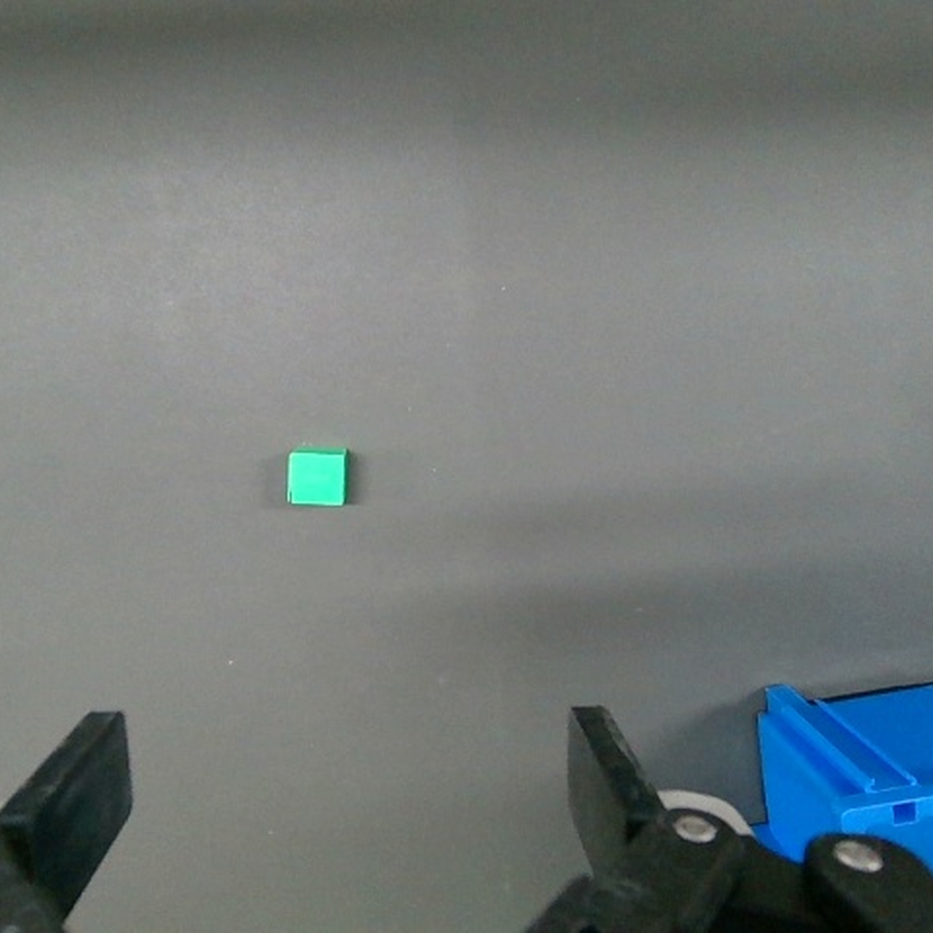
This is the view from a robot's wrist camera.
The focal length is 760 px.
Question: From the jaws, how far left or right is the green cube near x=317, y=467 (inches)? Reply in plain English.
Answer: I need to move sideways to line up with the green cube near x=317, y=467, and the move is 1.9 in left.

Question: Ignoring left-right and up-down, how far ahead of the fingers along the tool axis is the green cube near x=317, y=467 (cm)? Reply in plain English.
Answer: Projected onto the approach axis, the distance from the fingertips to the green cube near x=317, y=467 comes to 37.2 cm.

